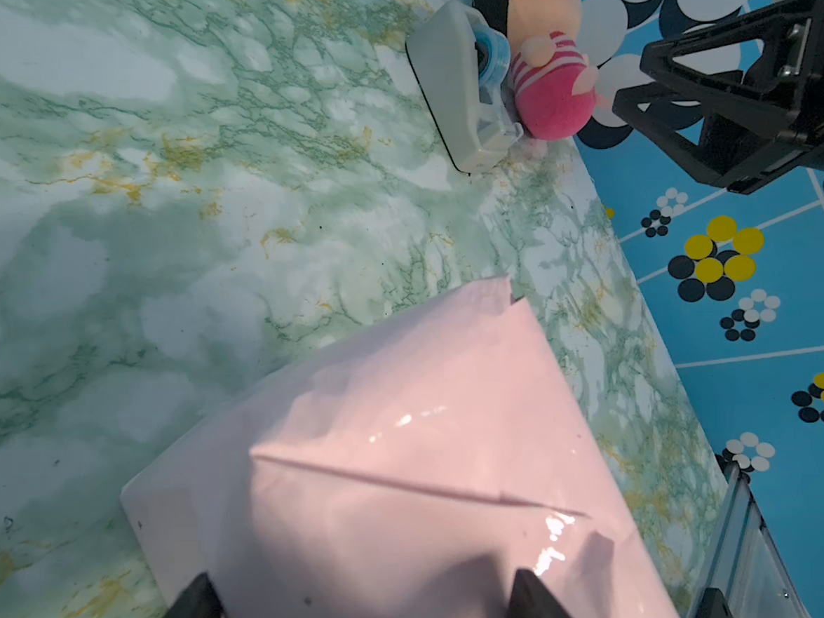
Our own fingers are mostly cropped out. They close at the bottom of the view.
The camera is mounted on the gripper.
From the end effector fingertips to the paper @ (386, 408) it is 4cm.
